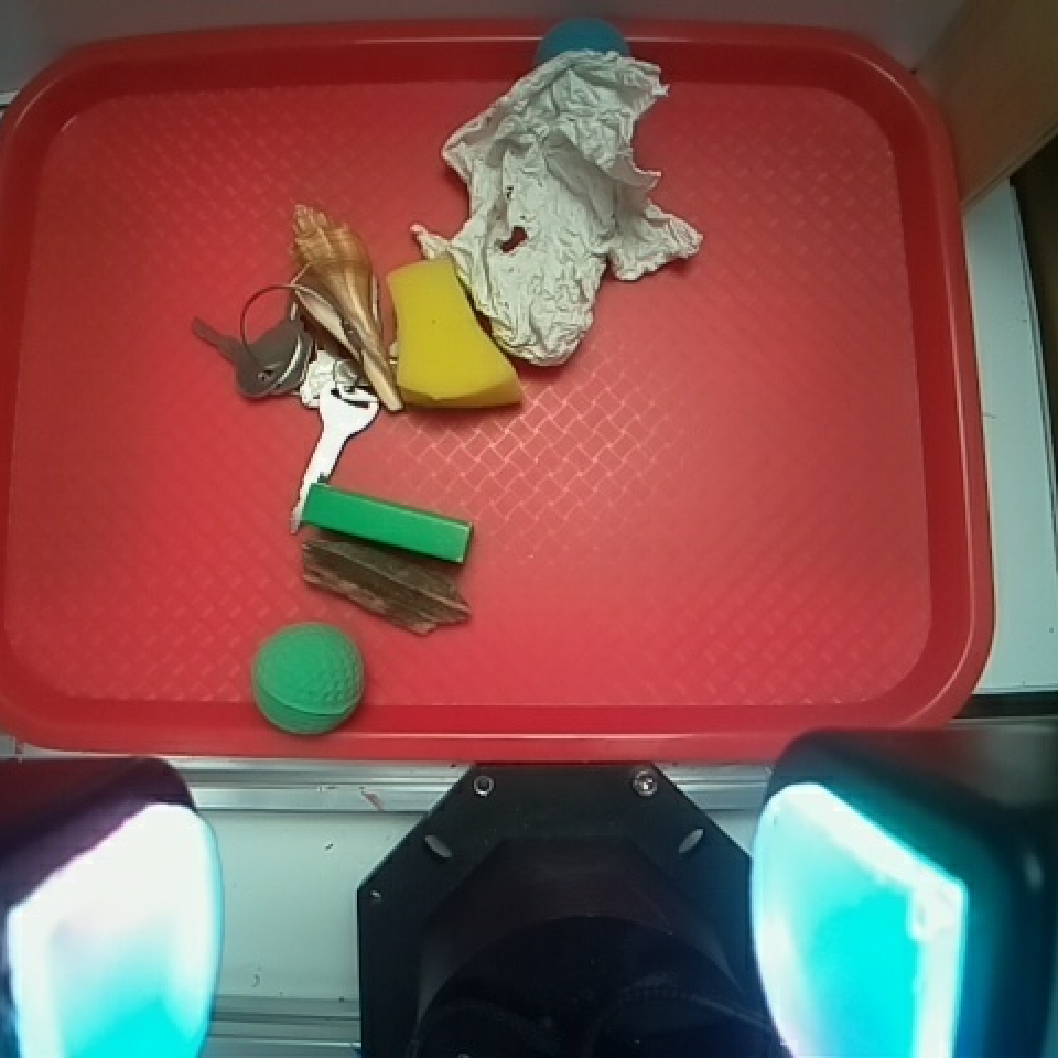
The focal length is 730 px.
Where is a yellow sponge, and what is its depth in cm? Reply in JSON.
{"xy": [446, 353], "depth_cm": 30.5}
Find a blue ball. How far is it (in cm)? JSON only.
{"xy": [580, 38], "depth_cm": 30.4}
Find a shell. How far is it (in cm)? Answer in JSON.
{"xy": [340, 276], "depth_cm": 30.5}
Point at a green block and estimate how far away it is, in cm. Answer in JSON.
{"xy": [384, 521], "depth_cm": 29.4}
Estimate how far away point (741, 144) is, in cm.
32.3
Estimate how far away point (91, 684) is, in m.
0.309
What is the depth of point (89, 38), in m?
0.320
